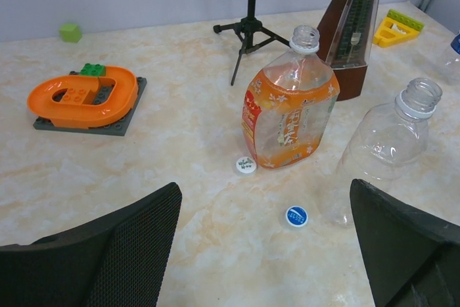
to line up with the gripper, the blue cap located at <295, 215> should go in the frame to the left.
the on-screen vertical direction for getting the white cap located at <246, 165> to the blue cap located at <295, 215> is down
Best lateral move for the gripper to clear the white cap located at <246, 165>: right.
